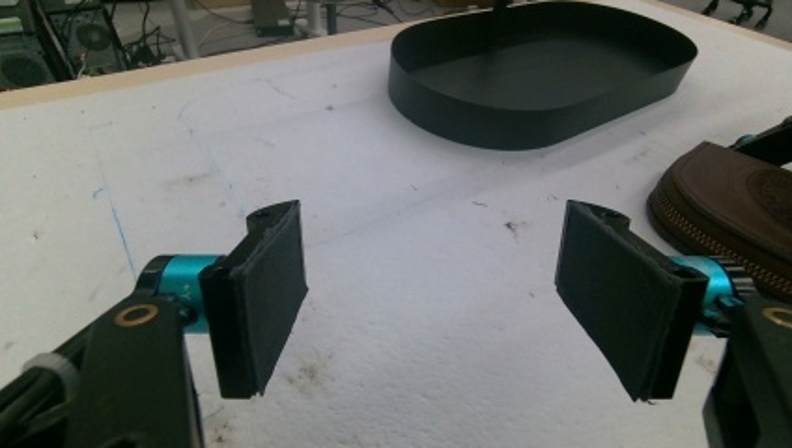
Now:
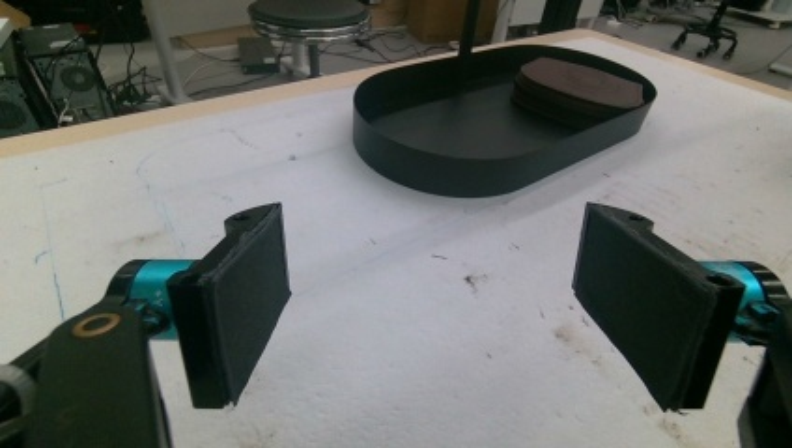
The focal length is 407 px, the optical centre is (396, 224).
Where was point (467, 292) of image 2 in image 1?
[509, 237]
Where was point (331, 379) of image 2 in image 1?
[382, 310]
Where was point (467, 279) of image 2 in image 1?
[508, 225]
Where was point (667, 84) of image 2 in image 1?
[707, 45]
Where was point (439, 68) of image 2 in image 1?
[474, 22]
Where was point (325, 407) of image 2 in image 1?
[379, 334]
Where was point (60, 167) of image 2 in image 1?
[105, 111]
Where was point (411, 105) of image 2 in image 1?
[444, 60]
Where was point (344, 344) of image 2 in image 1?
[392, 280]
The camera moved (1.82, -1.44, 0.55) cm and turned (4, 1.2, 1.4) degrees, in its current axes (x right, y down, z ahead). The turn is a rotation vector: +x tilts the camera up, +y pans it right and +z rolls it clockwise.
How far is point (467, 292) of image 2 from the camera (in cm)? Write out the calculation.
Match in image 1: (509, 237)
Lens distortion: small
With the camera's turn undone = (509, 237) rotated by (-4, -1.2, -1.4) degrees = (501, 263)
Parallax in x = 501 - 467 = 34 px
Pixels from centre = 501 - 396 = 105 px
Depth = (focal length × move right - pixels from centre × move ahead) / parallax = (407 × 1.82 - 105 × 0.55) / 34 = (740.74 - 57.75) / 34 = 682.99 / 34 = 20.1 cm
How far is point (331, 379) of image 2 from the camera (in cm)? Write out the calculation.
Match in image 1: (382, 310)
Lens distortion: small
With the camera's turn undone = (382, 310) rotated by (-4, -1.2, -1.4) degrees = (376, 341)
Parallax in x = 376 - 331 = 45 px
Pixels from centre = 376 - 396 = -20 px
Depth = (focal length × move right - pixels from centre × move ahead) / parallax = (407 × 1.82 - (-20) × 0.55) / 45 = (740.74 - (-11)) / 45 = 751.74 / 45 = 16.7 cm
